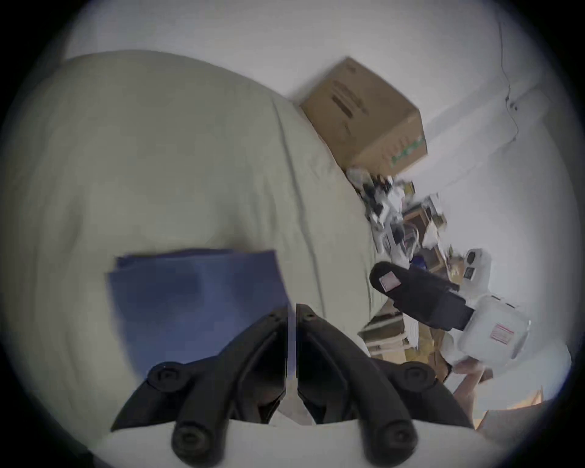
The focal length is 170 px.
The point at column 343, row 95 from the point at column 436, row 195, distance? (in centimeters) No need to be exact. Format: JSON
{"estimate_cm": 263}
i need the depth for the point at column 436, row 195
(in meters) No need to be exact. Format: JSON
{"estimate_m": 2.24}
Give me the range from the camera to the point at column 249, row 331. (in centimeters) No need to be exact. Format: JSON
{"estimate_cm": 8}
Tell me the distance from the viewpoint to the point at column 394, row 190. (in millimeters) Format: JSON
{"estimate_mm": 736}
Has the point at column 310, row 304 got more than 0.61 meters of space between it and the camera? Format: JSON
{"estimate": false}
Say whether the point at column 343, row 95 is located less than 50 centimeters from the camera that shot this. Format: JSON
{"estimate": false}
